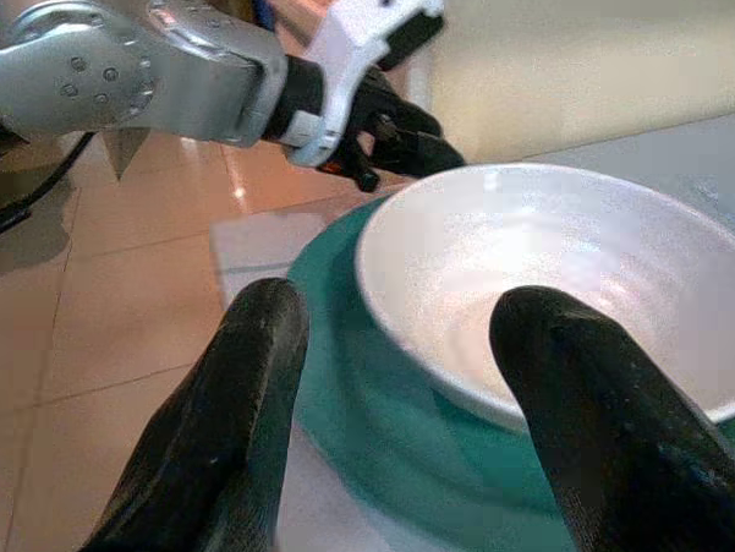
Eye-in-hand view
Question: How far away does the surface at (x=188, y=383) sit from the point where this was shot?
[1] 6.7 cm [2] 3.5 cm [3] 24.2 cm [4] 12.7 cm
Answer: 1

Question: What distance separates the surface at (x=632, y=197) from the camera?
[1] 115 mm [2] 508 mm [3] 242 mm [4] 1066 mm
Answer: 3

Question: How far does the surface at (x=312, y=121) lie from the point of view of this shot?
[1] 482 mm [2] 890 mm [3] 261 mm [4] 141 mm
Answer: 3

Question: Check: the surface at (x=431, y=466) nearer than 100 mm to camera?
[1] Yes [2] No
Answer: 2

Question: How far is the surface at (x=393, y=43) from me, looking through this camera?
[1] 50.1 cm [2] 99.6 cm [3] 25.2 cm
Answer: 3

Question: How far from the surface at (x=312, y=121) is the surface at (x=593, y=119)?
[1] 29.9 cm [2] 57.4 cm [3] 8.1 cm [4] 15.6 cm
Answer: 1

